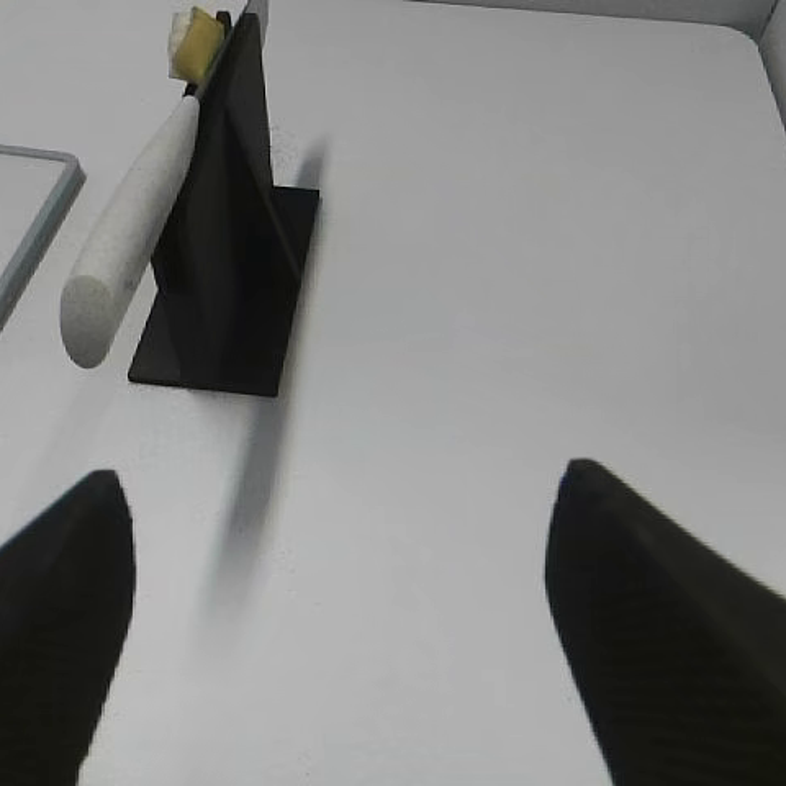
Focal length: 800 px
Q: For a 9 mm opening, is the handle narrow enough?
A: no
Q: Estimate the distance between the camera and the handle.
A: 293 mm
